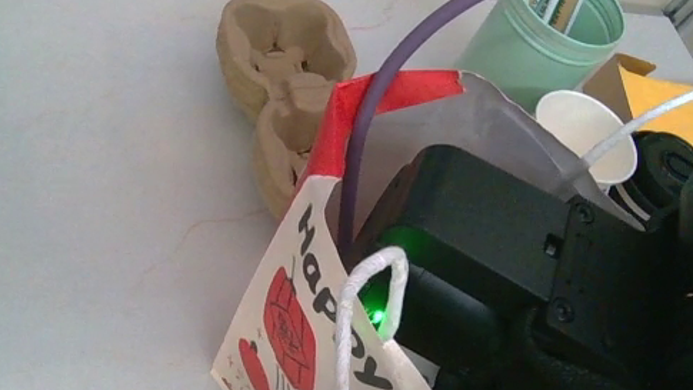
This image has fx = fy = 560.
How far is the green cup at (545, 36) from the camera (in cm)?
46.9
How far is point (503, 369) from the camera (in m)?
0.18
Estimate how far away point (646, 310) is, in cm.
16.5
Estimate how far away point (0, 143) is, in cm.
43.1
